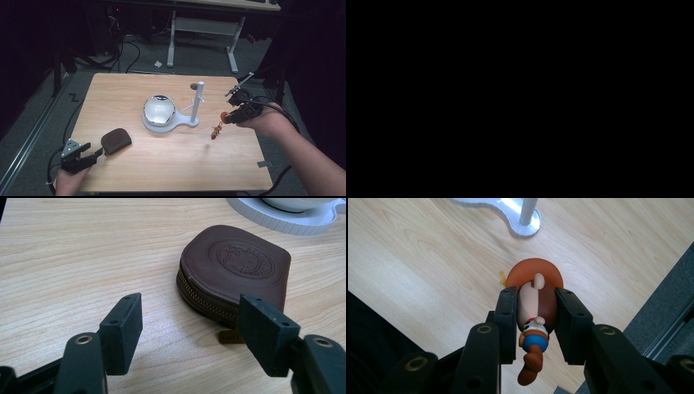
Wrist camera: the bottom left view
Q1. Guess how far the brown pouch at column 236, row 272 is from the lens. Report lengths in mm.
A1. Approx. 134 millimetres

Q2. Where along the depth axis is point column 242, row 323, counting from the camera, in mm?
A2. Approx. 93 millimetres

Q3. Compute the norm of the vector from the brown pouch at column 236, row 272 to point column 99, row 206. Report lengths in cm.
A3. Approx. 19.2 centimetres

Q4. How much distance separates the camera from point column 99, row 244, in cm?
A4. Approx. 18.1 centimetres

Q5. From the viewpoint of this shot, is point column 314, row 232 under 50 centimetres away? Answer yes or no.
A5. Yes

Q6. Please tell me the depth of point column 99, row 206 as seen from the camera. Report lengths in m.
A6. Approx. 0.224 metres

